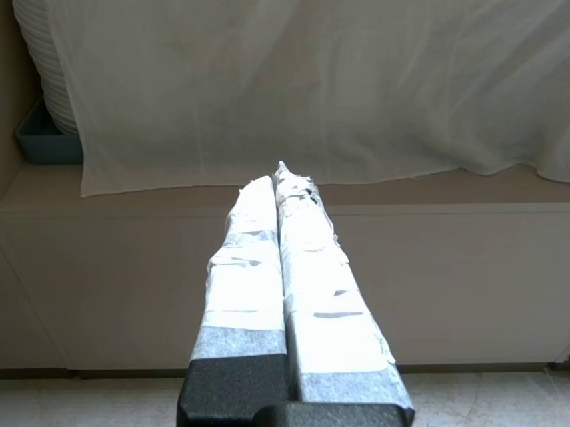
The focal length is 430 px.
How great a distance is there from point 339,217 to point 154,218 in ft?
0.690

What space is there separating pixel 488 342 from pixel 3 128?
0.732 metres

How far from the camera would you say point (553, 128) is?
520 millimetres

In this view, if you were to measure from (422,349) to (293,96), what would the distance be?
443mm

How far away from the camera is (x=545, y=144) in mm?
530

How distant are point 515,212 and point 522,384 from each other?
38.9 centimetres

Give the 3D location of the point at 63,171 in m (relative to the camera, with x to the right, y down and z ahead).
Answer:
(-0.273, -0.051, 0.500)

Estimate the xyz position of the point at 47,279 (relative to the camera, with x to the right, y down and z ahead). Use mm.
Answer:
(-307, 86, 522)

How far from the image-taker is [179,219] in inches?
18.83

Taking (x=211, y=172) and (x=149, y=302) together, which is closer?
(x=211, y=172)

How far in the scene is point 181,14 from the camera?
0.420m

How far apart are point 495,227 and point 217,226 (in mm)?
325

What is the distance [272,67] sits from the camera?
0.465 metres

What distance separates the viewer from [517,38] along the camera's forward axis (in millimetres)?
475

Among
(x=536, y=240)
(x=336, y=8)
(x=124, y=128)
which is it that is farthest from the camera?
(x=536, y=240)

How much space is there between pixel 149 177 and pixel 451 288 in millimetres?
416

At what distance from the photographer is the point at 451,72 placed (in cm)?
48.6

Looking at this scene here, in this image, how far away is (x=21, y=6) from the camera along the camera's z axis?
0.426 m

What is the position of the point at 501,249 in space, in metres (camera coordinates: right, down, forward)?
(0.261, 0.044, 0.550)

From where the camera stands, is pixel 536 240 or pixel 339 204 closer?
pixel 339 204

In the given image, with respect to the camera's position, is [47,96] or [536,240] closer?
[47,96]

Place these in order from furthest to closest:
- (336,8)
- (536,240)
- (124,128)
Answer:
(536,240), (124,128), (336,8)

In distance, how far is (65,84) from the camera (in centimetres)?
45.6
